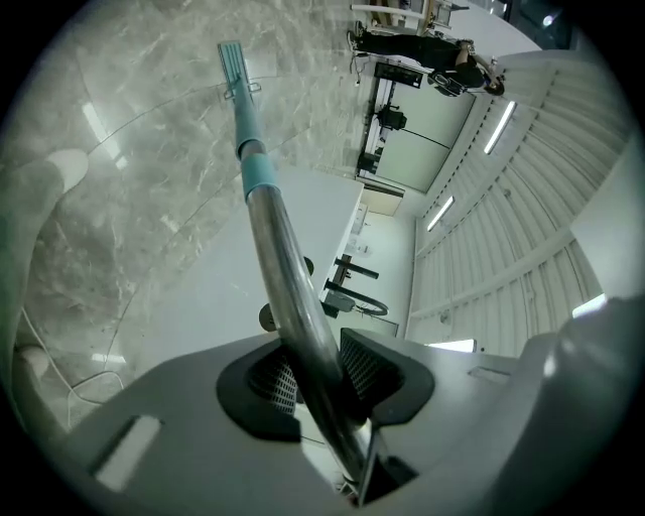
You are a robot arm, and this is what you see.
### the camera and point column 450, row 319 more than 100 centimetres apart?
yep

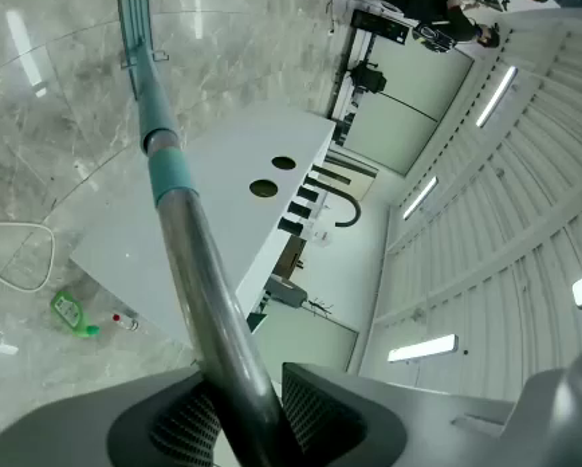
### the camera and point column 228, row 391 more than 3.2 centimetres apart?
yep

